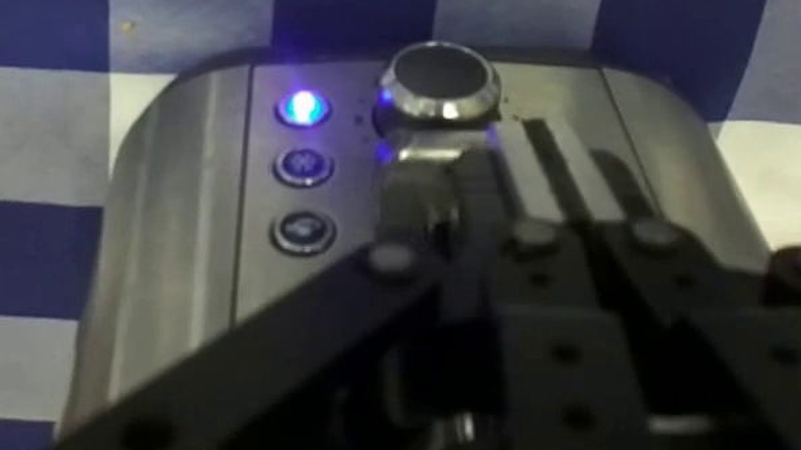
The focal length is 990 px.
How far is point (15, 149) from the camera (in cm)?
26.8
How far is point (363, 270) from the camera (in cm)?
11.9
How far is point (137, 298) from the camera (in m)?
0.184
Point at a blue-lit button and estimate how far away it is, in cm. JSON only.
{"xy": [304, 107], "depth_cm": 21.5}
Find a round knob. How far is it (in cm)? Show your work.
Location: (441, 80)
Edge pixels: (380, 85), (499, 85)
Size in pixels = 499 - 380 = 119 px
Real size ~ 2.4 cm
Depth = focal length * real size / size in pixels = 990 * 2.4 / 119 = 20.0 cm
